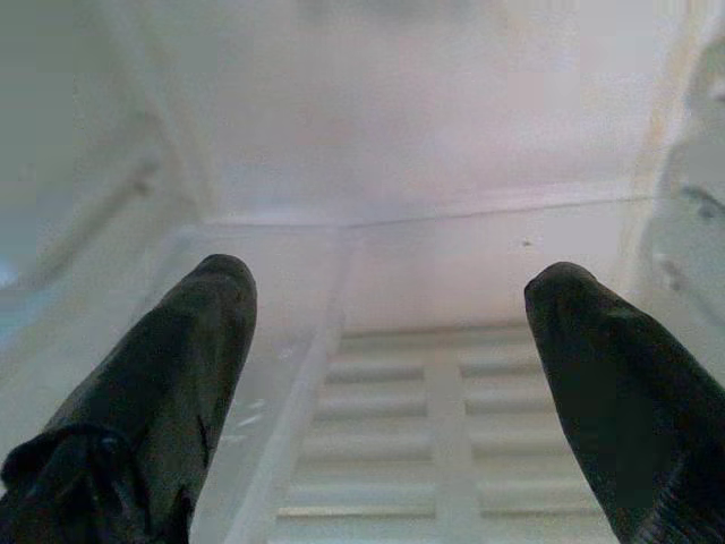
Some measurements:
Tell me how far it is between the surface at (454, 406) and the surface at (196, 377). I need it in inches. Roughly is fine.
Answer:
11in.
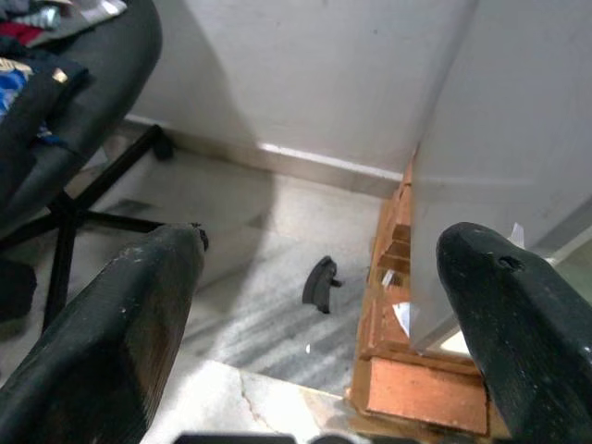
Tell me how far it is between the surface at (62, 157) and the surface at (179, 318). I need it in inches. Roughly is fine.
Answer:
17in.
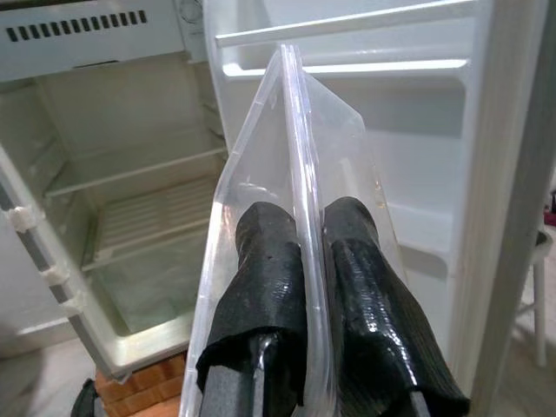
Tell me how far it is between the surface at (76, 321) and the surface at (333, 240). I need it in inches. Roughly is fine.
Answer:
30in.
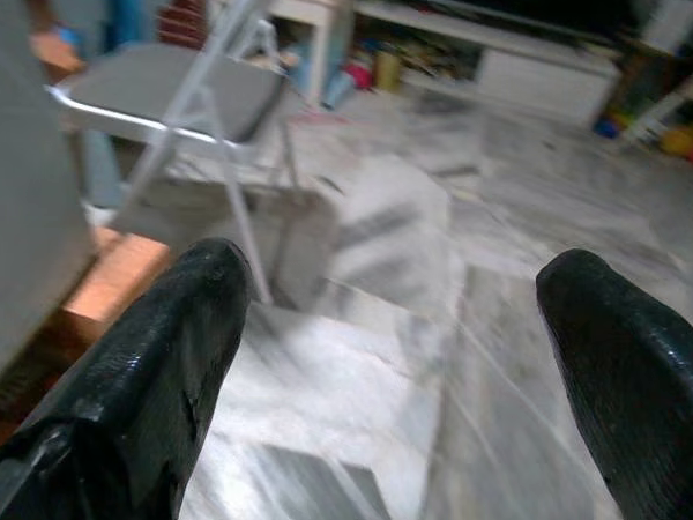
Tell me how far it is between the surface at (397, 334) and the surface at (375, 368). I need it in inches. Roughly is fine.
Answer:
4in.
